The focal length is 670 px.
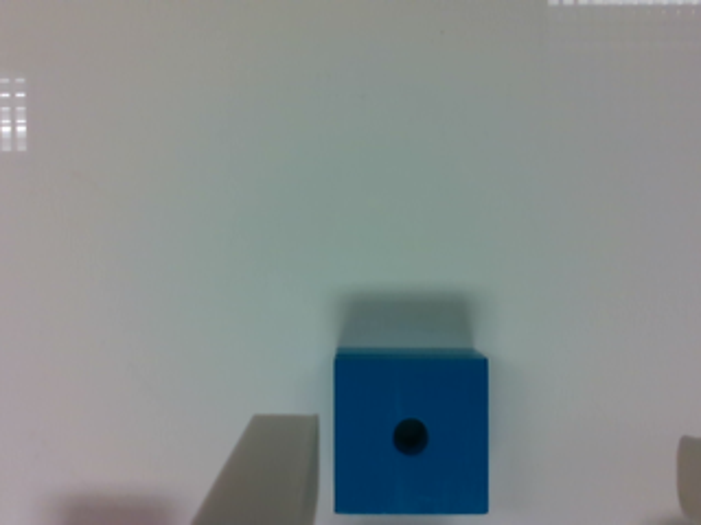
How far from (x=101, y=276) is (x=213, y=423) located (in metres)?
0.088

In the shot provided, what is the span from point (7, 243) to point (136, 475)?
12.7cm

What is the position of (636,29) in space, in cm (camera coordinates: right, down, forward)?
(13.4, -10.9, 31.8)

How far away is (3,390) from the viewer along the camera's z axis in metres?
0.324

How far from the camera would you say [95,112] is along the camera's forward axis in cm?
31.8

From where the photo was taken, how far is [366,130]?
1.048 feet

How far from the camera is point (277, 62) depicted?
0.318m

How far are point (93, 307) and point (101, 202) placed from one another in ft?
0.165

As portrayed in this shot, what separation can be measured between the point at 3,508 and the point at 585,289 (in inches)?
11.79

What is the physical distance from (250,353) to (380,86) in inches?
5.58

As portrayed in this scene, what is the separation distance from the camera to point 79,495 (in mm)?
326

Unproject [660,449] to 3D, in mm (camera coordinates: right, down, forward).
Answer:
(149, 91, 327)

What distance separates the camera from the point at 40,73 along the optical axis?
1.040 ft

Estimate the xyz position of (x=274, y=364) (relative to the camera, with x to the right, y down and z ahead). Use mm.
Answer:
(-37, 50, 324)

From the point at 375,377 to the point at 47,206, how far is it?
174 millimetres

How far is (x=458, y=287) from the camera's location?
12.72 inches

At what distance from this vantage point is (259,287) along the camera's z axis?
1.057 ft

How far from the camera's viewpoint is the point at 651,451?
327 mm
